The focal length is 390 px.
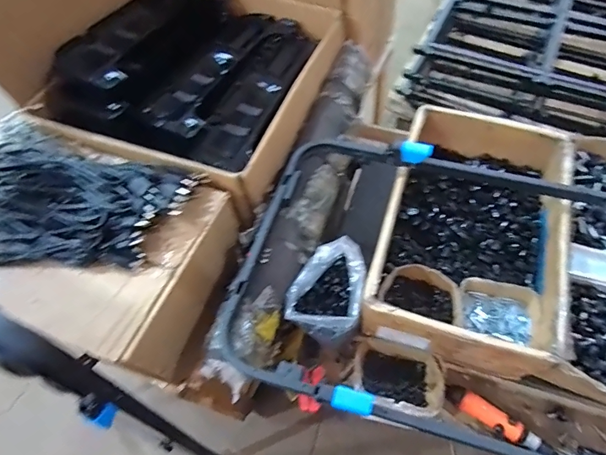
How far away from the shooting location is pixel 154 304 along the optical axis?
2.195ft

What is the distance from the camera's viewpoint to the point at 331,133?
2.955 feet

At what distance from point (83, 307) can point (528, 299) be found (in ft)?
2.709

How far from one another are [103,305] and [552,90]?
5.952ft

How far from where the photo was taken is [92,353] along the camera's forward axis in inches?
24.93

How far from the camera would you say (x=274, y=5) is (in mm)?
1091

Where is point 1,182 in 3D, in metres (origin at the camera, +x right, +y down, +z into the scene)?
(-0.539, -0.082, 0.761)

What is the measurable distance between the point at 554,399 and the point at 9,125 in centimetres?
124.7

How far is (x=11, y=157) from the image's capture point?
0.757m

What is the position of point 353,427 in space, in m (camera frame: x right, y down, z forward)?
(0.176, 0.686, 1.331)

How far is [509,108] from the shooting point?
167.6cm

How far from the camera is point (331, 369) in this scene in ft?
2.830

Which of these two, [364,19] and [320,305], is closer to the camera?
[320,305]

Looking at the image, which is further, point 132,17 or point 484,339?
point 132,17

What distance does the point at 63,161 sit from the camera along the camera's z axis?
2.473 feet

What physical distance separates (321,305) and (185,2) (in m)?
0.840

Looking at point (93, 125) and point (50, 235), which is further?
point (93, 125)

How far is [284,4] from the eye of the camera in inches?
43.04

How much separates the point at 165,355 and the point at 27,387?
4.269ft

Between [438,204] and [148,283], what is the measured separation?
67.0 cm

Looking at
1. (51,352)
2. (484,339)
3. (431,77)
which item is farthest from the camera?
(431,77)

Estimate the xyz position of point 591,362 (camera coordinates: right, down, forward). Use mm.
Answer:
(554, 258, 701)

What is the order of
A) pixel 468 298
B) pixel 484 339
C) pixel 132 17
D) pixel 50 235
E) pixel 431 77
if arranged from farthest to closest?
pixel 431 77, pixel 132 17, pixel 468 298, pixel 50 235, pixel 484 339
